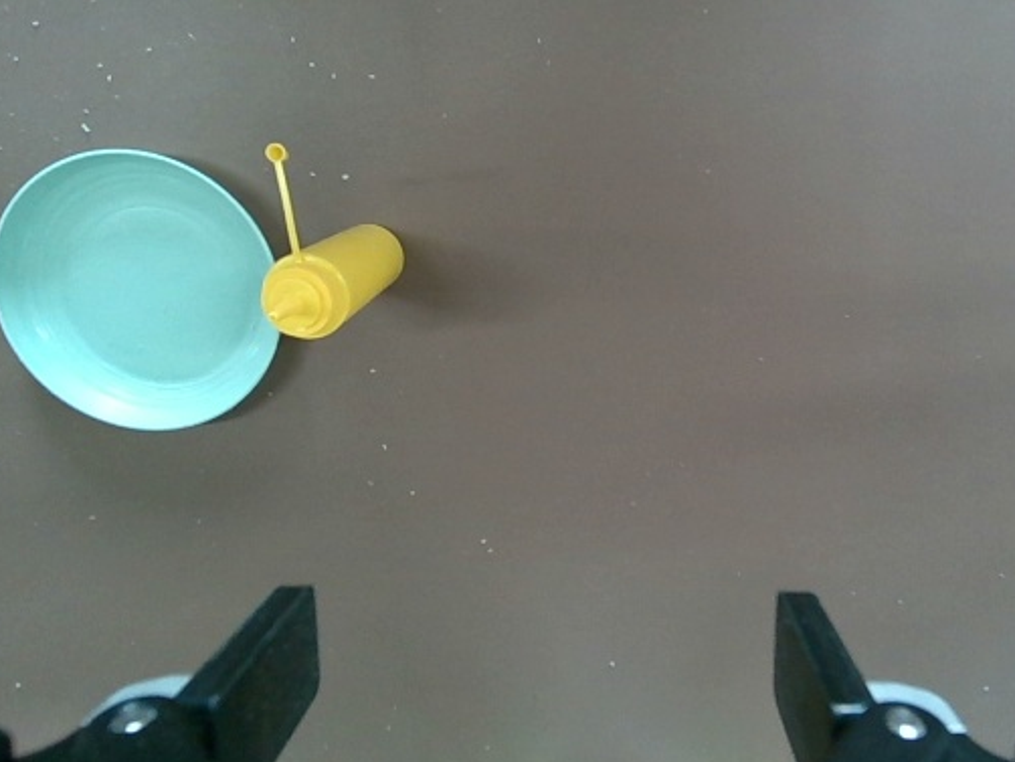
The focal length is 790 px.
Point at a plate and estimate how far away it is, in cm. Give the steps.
Location: (130, 265)
Edges: (134, 150), (134, 427)
Apparent size = 427 - 150 = 277 px
True size: about 19.7 cm
Distance from the camera = focal length * true size / apparent size = 790 * 19.7 / 277 = 56.2 cm
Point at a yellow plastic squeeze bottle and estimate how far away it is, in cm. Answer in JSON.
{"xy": [320, 286], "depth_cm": 41.4}
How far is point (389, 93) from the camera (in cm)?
53.3
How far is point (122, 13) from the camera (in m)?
0.516
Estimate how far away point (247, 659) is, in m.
0.121
